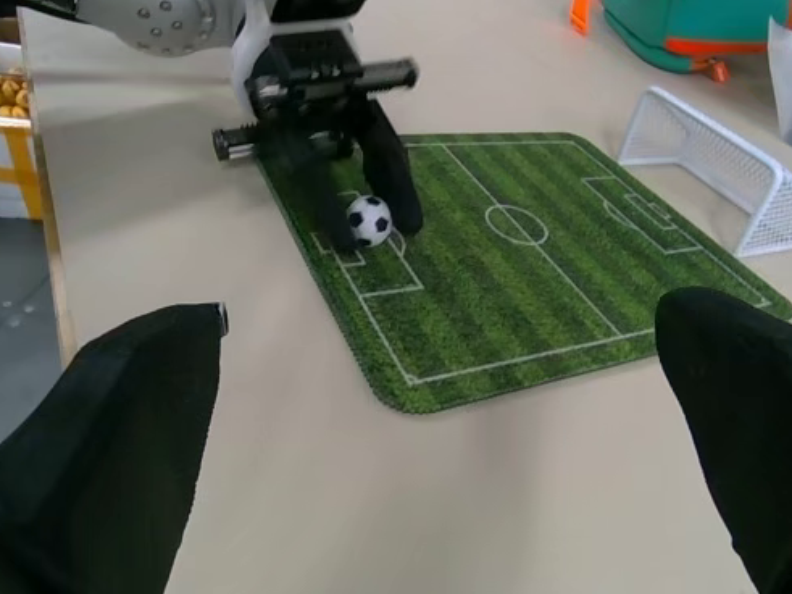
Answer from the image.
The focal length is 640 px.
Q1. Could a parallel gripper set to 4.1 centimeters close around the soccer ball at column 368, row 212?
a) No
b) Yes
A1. b

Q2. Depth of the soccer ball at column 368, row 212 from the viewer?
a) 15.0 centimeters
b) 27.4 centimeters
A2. b

